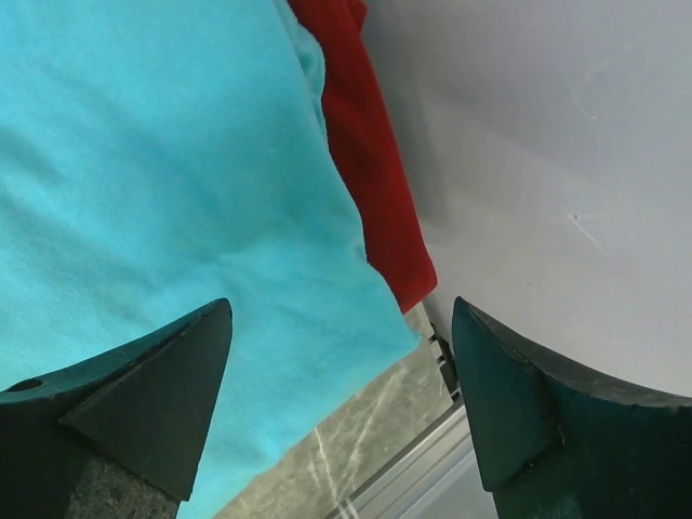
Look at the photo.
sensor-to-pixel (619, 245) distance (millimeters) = 194
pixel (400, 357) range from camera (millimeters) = 216
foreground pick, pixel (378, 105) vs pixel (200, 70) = pixel (200, 70)
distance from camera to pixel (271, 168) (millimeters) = 159
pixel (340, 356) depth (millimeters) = 198
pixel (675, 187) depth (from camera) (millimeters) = 158
